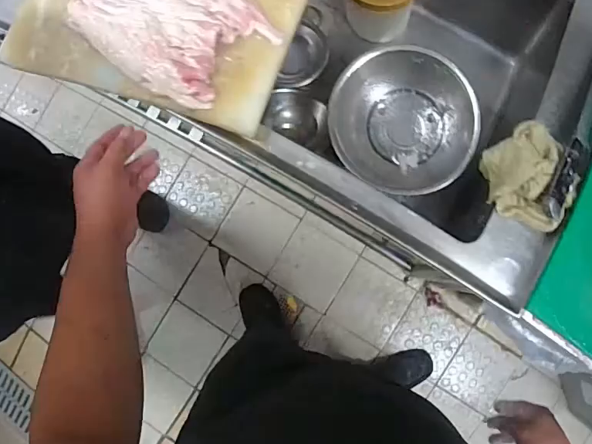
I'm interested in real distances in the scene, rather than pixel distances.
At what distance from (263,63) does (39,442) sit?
0.493 metres

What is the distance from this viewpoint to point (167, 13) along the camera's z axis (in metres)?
0.569

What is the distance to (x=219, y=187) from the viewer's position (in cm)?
144.0

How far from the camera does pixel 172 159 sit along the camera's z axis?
1.448m

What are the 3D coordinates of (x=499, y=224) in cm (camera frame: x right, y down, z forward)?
(25.7, 0.1, 55.9)

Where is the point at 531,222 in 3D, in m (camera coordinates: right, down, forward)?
(0.299, -0.002, 0.546)

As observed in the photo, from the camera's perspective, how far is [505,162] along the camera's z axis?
55.1cm

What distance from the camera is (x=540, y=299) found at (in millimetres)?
519

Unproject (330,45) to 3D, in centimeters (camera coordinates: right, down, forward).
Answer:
(7.7, -34.4, 89.1)

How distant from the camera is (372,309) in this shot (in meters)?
1.359

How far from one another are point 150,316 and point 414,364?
2.679 feet

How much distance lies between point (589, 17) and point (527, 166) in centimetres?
30.0

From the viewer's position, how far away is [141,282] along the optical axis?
4.690ft

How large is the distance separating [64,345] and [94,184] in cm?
17.3

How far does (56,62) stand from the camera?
1.993ft

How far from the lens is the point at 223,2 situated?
579 millimetres
